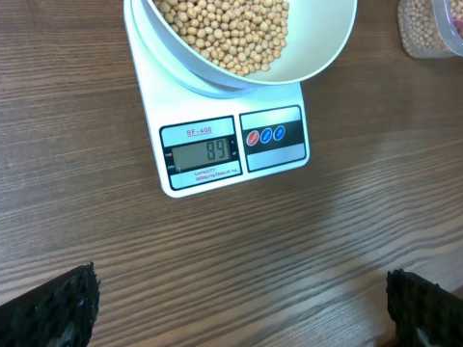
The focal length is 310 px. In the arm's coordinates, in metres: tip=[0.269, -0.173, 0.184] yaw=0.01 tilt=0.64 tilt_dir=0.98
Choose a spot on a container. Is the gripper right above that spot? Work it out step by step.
Container: pixel (433, 40)
Spot straight below the gripper: (163, 222)
Offset right in the image ≈ 0.288 m
Offset up in the image ≈ 0.203 m
Image right, in the arm's axes = (cos(yaw), sin(yaw)) = (cos(0.01), sin(0.01)) = (1.000, 0.010)
Image up, in the arm's axes = (-sin(yaw), cos(yaw)) = (-0.010, 1.000)
Move = offset right × image right + offset up × image up = 0.288 × (1.000, 0.010) + 0.203 × (-0.010, 1.000) = (0.286, 0.206) m
New position = tip + move = (0.269, -0.173) + (0.286, 0.206) = (0.555, 0.033) m
Length of the move = √(0.286² + 0.206²) = 0.352 m
Lined up (within 0.02 m)? 0.352 ≥ 0.02, so no
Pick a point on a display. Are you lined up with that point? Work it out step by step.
Display: pixel (205, 153)
Spot straight below the gripper: (163, 222)
Offset right in the image ≈ 0.032 m
Offset up in the image ≈ 0.062 m
Image right, in the arm's axes = (cos(yaw), sin(yaw)) = (cos(0.01), sin(0.01)) = (1.000, 0.010)
Image up, in the arm's axes = (-sin(yaw), cos(yaw)) = (-0.010, 1.000)
Move = offset right × image right + offset up × image up = 0.032 × (1.000, 0.010) + 0.062 × (-0.010, 1.000) = (0.031, 0.062) m
New position = tip + move = (0.269, -0.173) + (0.031, 0.062) = (0.300, -0.111) m
Length of the move = √(0.031² + 0.062²) = 0.069 m
Lined up (within 0.02 m)? 0.069 ≥ 0.02, so no
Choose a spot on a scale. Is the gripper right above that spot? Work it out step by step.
Scale: pixel (229, 133)
Spot straight below the gripper: (163, 222)
Offset right in the image ≈ 0.053 m
Offset up in the image ≈ 0.080 m
Image right, in the arm's axes = (cos(yaw), sin(yaw)) = (cos(0.01), sin(0.01)) = (1.000, 0.010)
Image up, in the arm's axes = (-sin(yaw), cos(yaw)) = (-0.010, 1.000)
Move = offset right × image right + offset up × image up = 0.053 × (1.000, 0.010) + 0.080 × (-0.010, 1.000) = (0.052, 0.081) m
New position = tip + move = (0.269, -0.173) + (0.052, 0.081) = (0.321, -0.092) m
Length of the move = √(0.052² + 0.081²) = 0.096 m
Lined up (within 0.02 m)? 0.096 ≥ 0.02, so no
